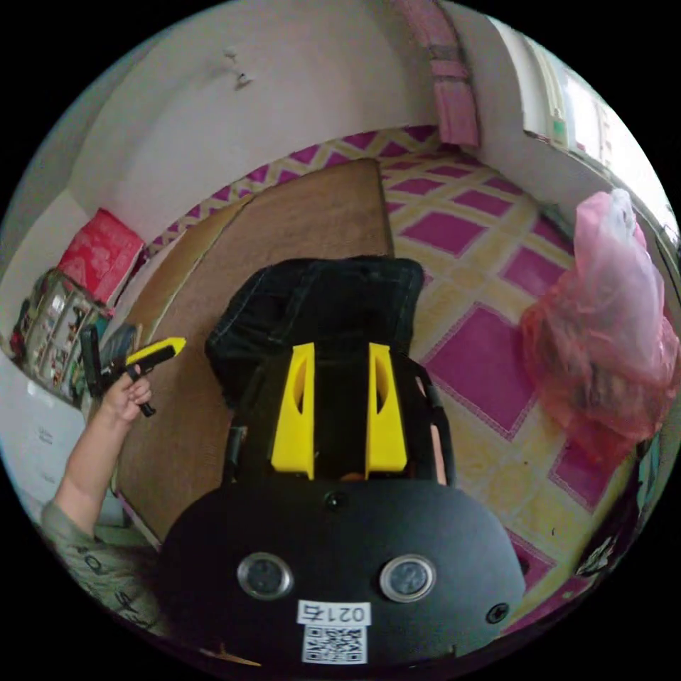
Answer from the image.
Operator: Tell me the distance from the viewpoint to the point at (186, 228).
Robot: 1598 mm
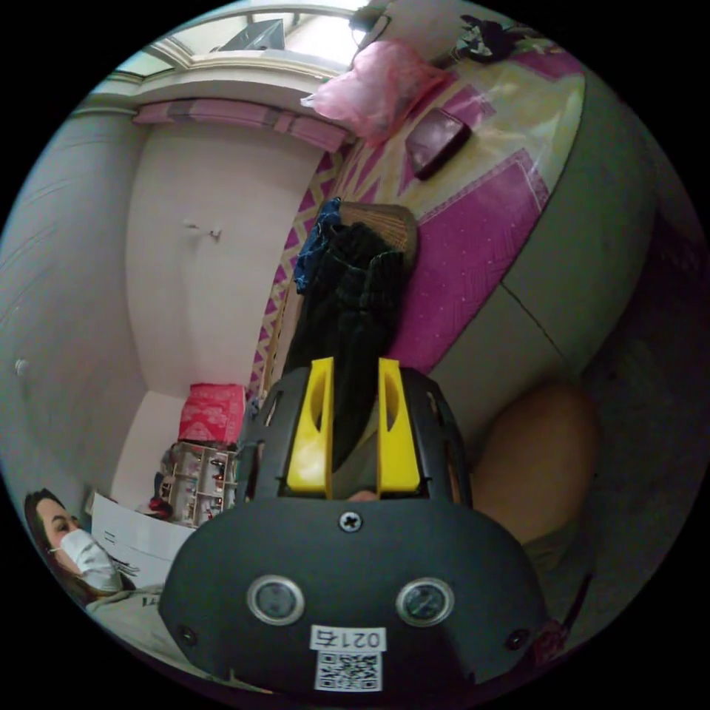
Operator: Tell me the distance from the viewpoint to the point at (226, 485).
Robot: 2333 mm
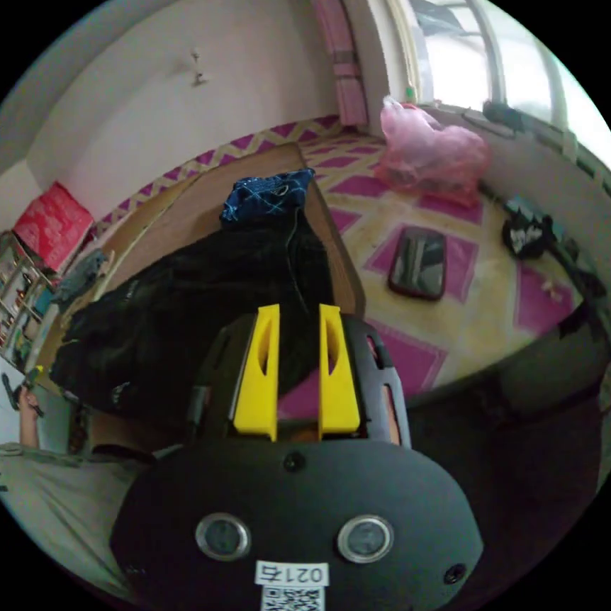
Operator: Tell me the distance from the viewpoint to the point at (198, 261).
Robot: 500 mm
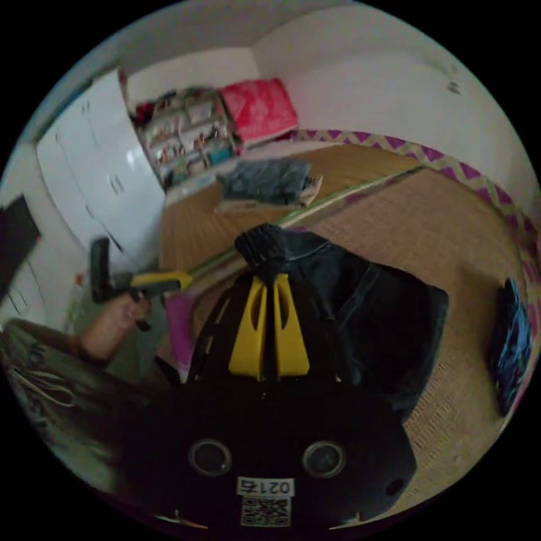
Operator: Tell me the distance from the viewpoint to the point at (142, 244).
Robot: 1845 mm
